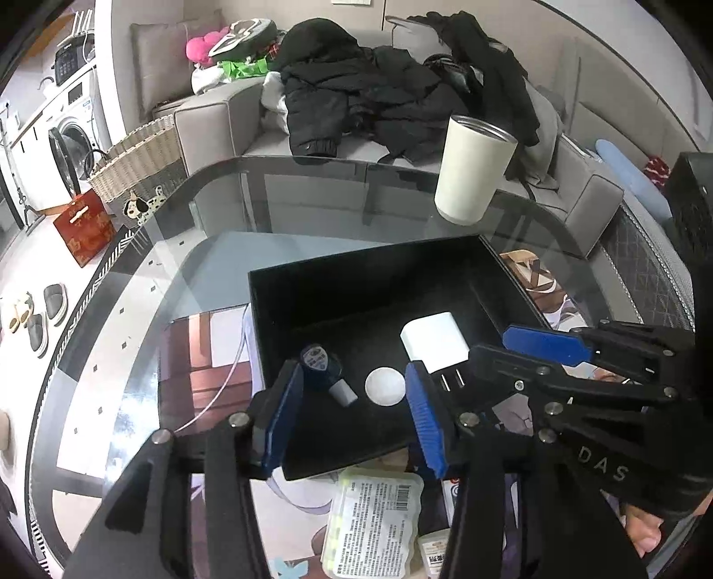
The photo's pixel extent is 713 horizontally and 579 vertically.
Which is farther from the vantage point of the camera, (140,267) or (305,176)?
(305,176)

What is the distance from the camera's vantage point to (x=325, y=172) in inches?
16.34

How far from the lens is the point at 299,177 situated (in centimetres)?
40.2

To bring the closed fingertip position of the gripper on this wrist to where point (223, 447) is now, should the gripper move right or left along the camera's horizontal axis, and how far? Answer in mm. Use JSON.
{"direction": "left", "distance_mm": 36}

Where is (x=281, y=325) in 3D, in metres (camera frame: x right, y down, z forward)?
(-0.053, 0.021, 0.193)

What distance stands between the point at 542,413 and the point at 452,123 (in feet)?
0.96

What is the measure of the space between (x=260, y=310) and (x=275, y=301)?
0.075 ft

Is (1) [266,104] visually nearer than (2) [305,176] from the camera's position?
No

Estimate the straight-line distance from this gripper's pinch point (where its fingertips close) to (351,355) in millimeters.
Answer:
70

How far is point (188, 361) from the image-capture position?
0.19 meters

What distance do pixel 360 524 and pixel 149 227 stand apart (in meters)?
0.42

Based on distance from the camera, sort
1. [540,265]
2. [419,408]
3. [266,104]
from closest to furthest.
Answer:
[419,408] → [540,265] → [266,104]

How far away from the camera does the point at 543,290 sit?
0.27 m

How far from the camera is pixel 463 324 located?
213 mm

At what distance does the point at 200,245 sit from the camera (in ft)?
0.93

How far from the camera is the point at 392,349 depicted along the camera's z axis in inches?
8.09

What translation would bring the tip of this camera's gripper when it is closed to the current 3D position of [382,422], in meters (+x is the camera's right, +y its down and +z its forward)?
(0.019, 0.052, 0.043)

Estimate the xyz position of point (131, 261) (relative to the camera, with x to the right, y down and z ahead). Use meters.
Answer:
(-0.286, -0.045, 0.263)

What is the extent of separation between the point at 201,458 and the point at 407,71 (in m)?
0.93

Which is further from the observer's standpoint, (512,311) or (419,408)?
(512,311)

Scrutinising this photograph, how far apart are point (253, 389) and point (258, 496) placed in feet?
0.26

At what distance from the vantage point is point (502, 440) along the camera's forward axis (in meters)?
0.07

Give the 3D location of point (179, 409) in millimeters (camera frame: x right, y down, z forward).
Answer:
(-134, 86, 165)

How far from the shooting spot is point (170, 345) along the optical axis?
0.643 feet

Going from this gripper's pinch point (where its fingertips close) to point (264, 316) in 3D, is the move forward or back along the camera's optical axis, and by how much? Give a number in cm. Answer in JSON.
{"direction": "forward", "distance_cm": 3.0}

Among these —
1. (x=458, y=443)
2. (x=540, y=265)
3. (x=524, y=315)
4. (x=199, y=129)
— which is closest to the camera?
(x=458, y=443)

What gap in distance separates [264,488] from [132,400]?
0.14 m
